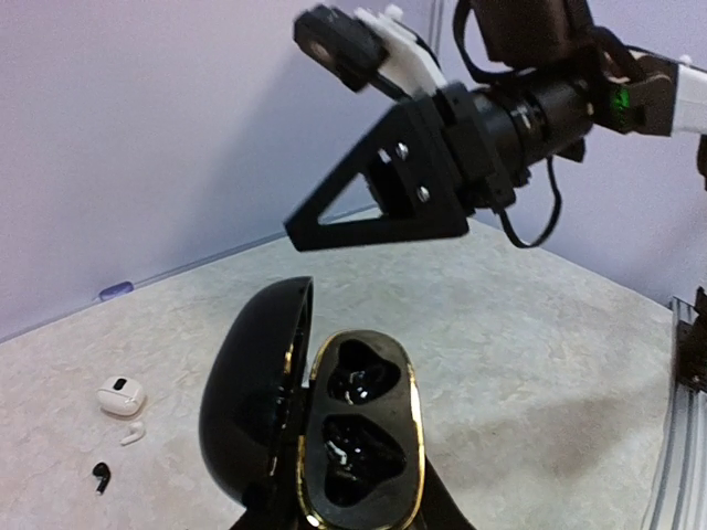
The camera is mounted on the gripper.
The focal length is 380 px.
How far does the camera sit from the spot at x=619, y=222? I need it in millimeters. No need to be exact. 671 mm
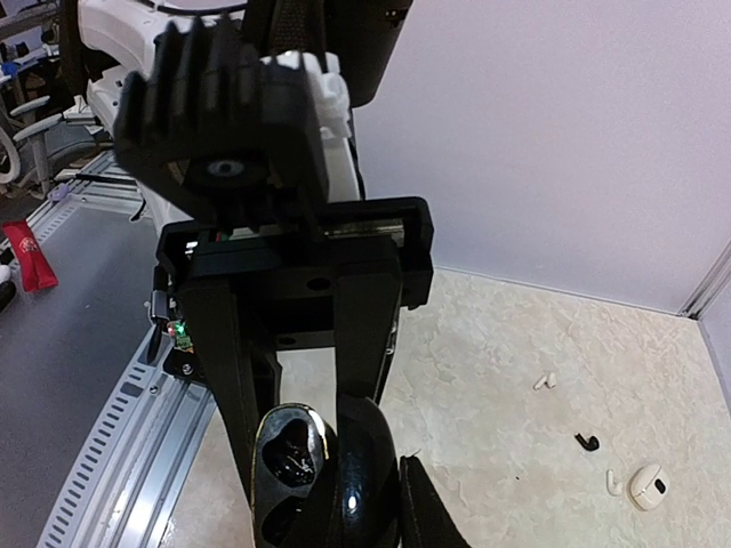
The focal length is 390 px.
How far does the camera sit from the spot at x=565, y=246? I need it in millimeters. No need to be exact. 544 mm
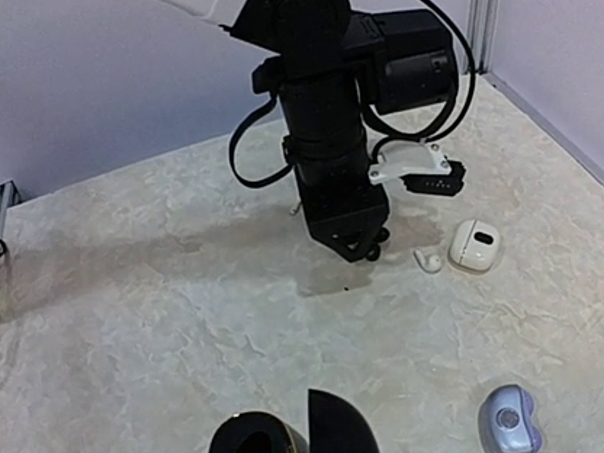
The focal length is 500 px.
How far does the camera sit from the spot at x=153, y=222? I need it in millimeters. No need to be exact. 535 mm
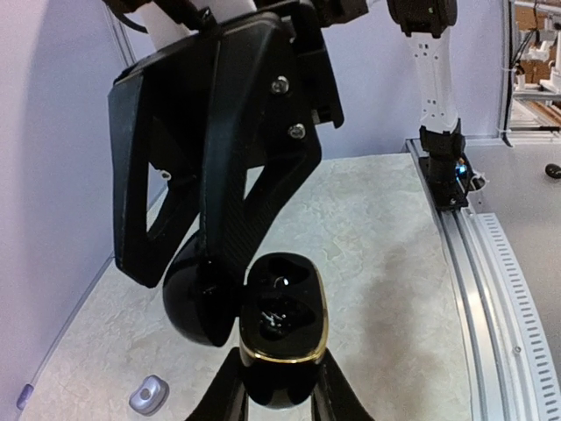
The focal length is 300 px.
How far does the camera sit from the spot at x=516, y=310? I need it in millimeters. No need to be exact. 314 mm
